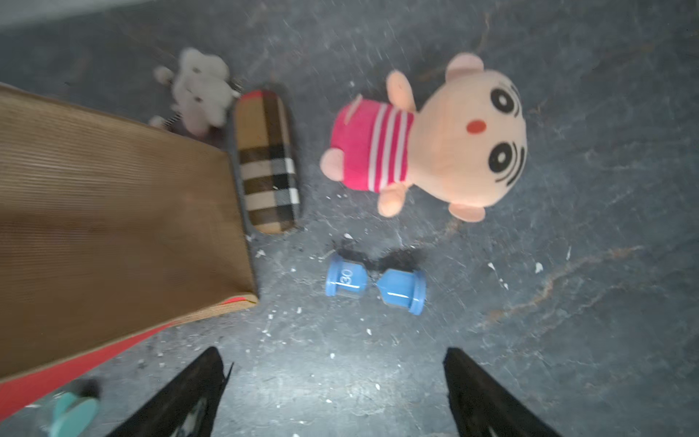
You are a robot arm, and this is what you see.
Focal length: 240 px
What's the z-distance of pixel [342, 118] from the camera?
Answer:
0.242 m.
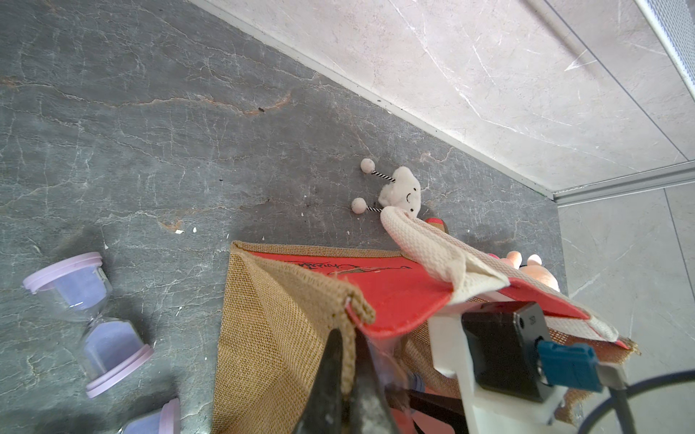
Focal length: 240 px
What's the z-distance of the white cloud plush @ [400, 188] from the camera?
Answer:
0.361 m.
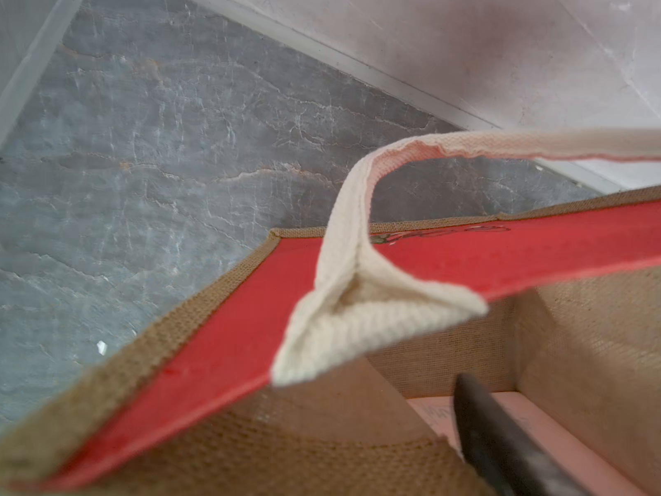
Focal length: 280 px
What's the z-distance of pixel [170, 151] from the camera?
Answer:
0.283 m.
